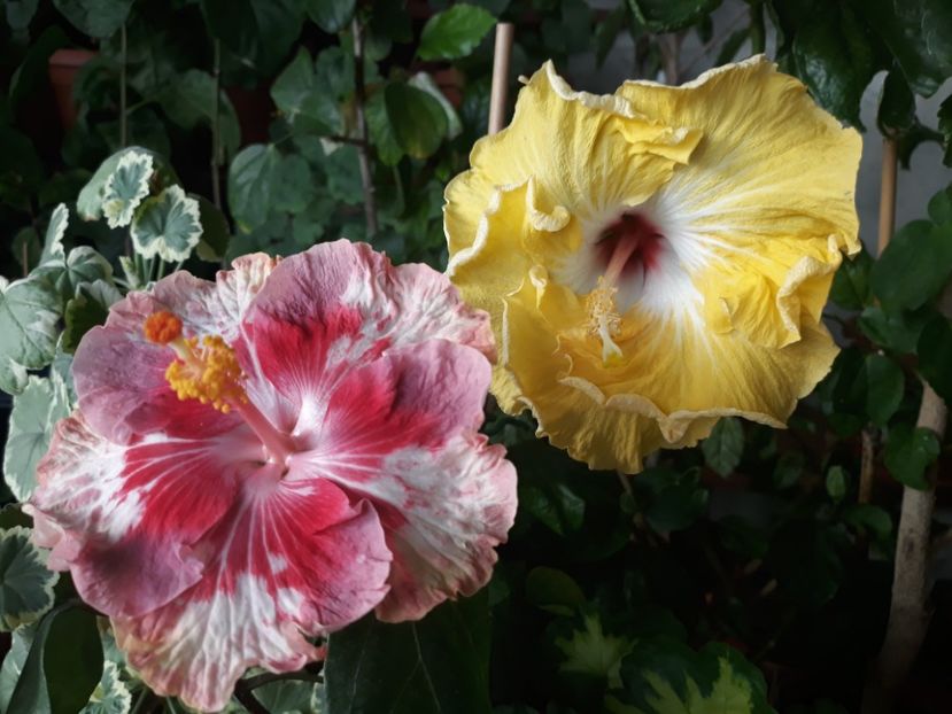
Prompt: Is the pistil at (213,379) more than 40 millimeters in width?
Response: No.

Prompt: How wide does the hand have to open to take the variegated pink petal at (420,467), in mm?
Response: ~82 millimeters.

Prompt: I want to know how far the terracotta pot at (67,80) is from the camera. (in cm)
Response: ~87.6 centimeters.

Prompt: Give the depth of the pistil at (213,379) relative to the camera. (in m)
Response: ~0.436 meters.

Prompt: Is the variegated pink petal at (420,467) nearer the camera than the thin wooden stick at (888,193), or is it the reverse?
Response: The variegated pink petal.

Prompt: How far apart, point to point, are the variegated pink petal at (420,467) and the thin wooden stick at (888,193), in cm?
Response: ~31.9 centimeters.

